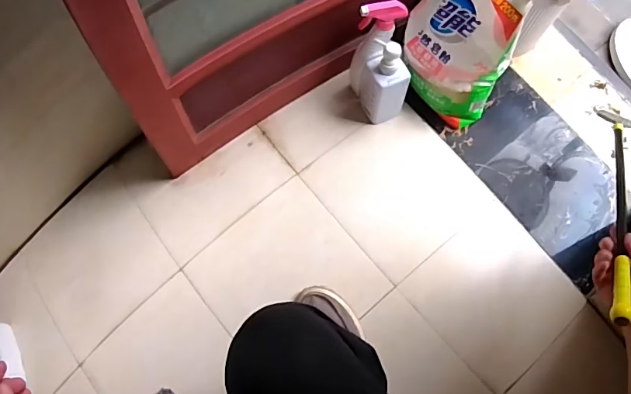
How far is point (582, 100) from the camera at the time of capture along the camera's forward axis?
104.4cm

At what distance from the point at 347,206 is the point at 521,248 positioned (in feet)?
1.205

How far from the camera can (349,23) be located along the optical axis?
0.847 m

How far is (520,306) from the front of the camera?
0.859m

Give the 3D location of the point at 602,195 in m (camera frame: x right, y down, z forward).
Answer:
(0.634, -0.015, 0.928)

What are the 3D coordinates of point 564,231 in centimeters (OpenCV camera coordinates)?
(53.3, 6.8, 92.7)

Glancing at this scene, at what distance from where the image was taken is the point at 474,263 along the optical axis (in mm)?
901

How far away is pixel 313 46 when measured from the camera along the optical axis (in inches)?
34.13

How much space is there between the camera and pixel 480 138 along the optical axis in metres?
1.003

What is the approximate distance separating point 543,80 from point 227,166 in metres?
0.774

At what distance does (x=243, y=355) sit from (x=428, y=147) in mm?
713

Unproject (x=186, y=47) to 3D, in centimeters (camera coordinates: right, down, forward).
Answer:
(-20.7, -22.7, 69.2)

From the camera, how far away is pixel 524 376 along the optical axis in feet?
2.632

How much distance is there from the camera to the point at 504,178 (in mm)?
967

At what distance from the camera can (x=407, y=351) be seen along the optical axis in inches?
32.96
